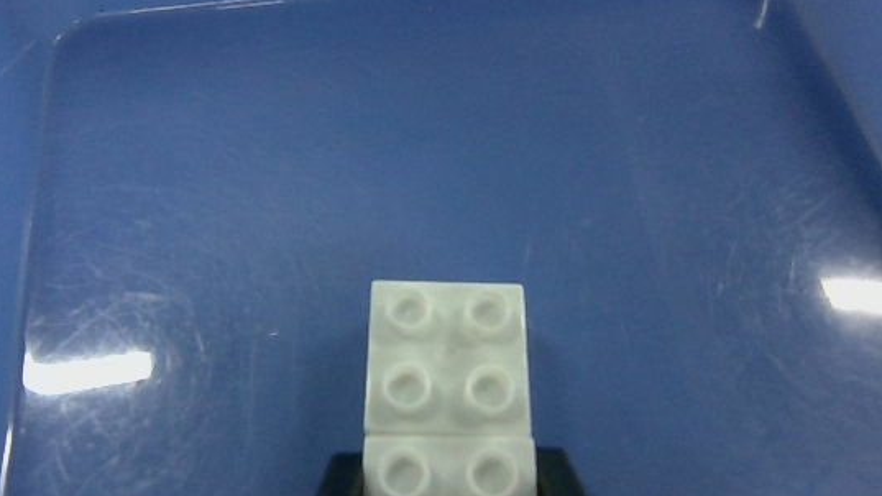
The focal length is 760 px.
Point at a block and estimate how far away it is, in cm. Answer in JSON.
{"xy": [447, 342], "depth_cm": 15.2}
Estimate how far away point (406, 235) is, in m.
0.189
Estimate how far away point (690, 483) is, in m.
0.159
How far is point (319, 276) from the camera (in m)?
0.184
